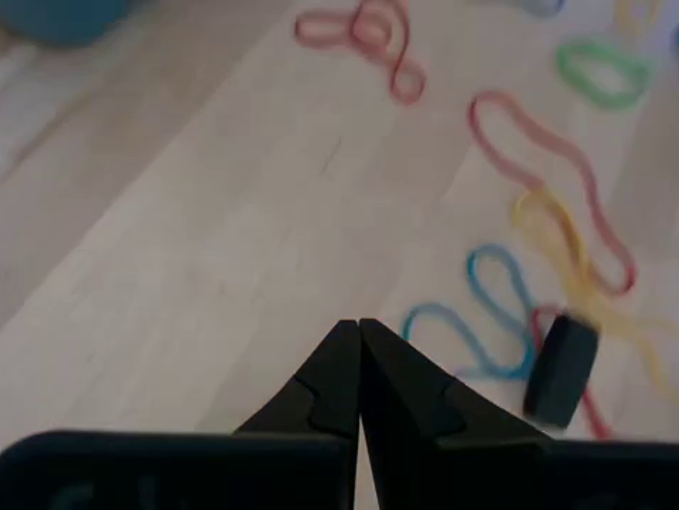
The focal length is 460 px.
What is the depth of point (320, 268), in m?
0.24
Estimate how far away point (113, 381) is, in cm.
20.1
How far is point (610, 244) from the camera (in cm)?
28.3
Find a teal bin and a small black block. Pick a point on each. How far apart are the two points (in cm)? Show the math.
Teal bin: pixel (58, 21), depth ≈ 21.8 cm
Small black block: pixel (565, 363), depth ≈ 23.0 cm
Offset across the image ≈ 30.0 cm
Depth offset = 23.0 − 21.8 = 1.2 cm
Straight-line distance = √(offset across the image² + depth offset²) = √(30.0² + 1.2²) = 30.0 cm
